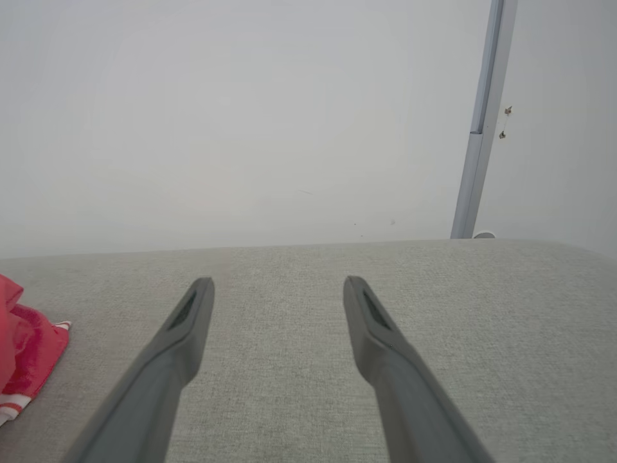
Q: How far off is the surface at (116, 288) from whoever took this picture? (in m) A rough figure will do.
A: ~0.32 metres
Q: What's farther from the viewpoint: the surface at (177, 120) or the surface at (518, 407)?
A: the surface at (177, 120)
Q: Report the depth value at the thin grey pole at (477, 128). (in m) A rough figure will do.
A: ~0.55 metres
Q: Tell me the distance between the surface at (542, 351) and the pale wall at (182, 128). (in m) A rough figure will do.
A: ~0.51 metres
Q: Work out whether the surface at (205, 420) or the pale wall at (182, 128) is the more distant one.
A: the pale wall at (182, 128)
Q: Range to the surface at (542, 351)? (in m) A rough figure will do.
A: ~0.25 metres
